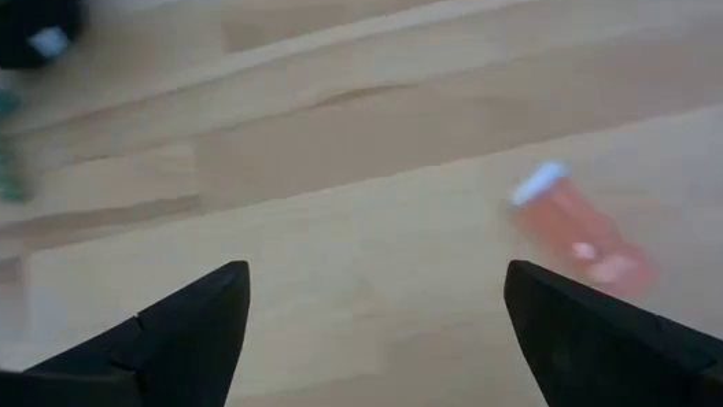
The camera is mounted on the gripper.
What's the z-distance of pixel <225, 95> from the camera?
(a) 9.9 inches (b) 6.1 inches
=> (a) 9.9 inches
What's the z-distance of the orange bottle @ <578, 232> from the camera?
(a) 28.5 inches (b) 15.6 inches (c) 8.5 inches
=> (c) 8.5 inches
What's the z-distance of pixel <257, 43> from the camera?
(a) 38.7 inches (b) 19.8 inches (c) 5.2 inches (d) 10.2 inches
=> (d) 10.2 inches
